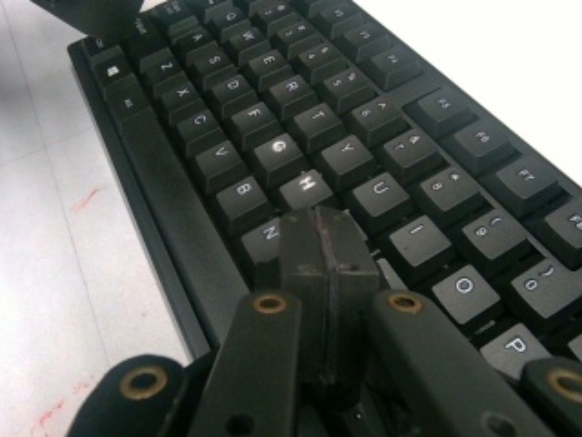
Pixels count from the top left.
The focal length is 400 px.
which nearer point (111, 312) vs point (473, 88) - Point (111, 312).
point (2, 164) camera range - 16.8 cm.
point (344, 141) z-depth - 13.7 cm.
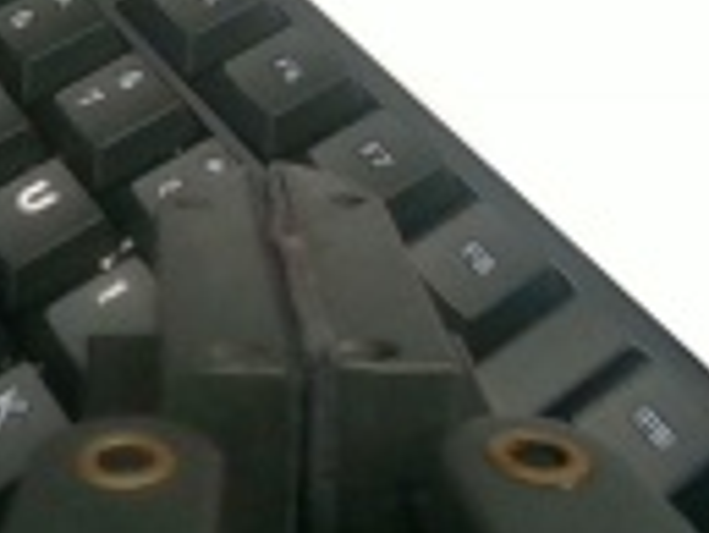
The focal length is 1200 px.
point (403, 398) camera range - 8.2 cm.
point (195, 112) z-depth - 16.3 cm.
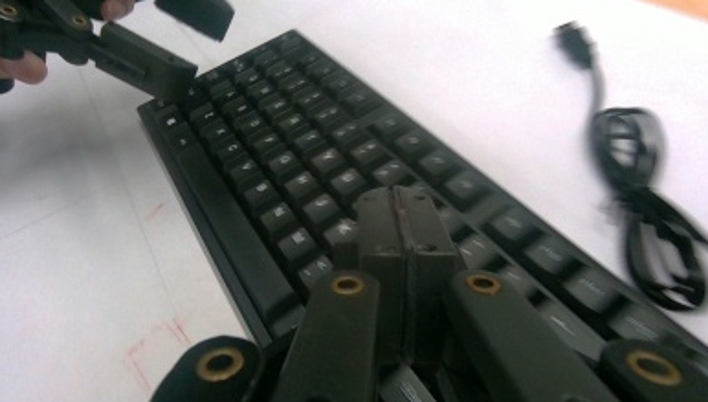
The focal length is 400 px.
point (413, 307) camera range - 7.9 cm.
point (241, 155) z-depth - 21.8 cm.
